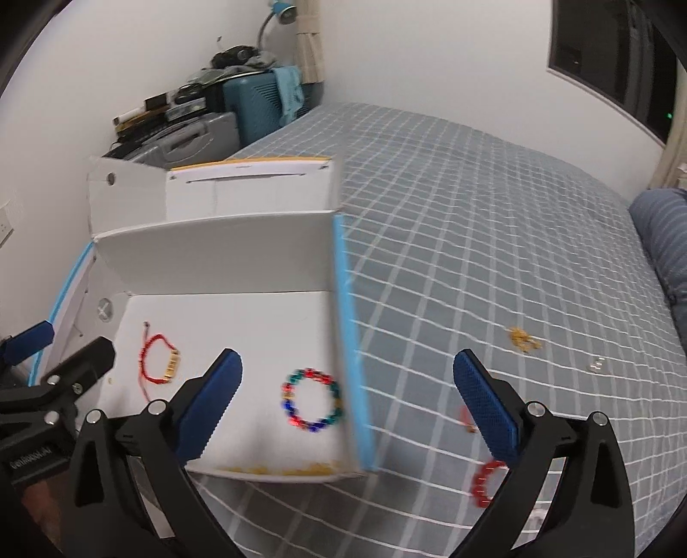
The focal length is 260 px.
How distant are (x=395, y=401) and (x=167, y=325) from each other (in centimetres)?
29.2

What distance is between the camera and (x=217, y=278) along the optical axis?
300 mm

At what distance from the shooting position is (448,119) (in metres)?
0.902

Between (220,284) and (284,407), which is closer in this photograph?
(284,407)

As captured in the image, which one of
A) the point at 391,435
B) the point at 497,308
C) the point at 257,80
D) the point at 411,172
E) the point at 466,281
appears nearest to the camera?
the point at 391,435

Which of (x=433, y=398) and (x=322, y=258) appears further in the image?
(x=322, y=258)

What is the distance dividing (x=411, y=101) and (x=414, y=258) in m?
0.898

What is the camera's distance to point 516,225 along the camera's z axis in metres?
0.500

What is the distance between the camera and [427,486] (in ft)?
0.592

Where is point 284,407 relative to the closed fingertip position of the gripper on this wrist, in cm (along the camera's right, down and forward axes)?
(-6.7, 8.9, 10.4)

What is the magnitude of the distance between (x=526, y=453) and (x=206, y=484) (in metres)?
0.266

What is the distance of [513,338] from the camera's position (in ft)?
0.961

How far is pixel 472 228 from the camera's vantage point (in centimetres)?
47.1

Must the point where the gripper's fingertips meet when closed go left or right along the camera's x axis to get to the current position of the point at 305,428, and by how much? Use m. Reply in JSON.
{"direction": "left", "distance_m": 0.044}

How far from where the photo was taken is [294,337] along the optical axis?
0.289m

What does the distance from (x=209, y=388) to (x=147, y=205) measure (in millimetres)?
449

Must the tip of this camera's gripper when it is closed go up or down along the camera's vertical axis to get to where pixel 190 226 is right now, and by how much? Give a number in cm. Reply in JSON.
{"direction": "up", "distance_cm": 9.3}

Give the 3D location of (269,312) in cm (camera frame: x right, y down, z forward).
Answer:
(-9.8, 4.0, 30.9)

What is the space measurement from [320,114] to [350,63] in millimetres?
311

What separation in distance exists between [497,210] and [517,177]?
0.971ft

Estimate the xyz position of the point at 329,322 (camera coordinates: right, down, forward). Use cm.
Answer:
(-2.5, 5.0, 30.4)

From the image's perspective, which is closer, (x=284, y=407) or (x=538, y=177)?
(x=284, y=407)

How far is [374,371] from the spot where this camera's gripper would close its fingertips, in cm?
14.8

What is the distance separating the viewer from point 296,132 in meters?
0.815

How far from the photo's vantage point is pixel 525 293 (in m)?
0.354

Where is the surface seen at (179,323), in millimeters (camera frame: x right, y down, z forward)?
(-219, 57, 285)

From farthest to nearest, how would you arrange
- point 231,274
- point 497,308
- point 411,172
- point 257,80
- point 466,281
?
point 257,80
point 411,172
point 466,281
point 497,308
point 231,274
